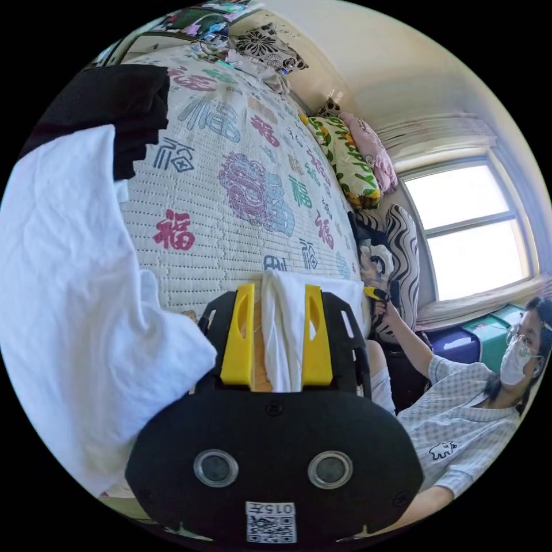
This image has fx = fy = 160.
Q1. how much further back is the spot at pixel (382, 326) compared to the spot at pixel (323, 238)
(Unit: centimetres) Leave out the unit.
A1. 32.3

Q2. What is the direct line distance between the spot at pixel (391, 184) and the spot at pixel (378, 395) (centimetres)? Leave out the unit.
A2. 165.2

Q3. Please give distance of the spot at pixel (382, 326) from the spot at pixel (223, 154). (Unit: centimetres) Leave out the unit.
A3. 100.8

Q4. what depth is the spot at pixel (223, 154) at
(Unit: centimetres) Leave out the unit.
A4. 22.1

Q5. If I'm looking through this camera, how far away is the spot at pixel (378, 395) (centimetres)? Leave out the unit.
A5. 47.3

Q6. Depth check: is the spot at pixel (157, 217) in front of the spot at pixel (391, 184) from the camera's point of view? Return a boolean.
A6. True

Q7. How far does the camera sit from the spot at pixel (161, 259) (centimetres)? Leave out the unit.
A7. 14.2

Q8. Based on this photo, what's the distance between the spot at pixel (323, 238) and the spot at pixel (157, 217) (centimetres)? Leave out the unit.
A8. 42.2

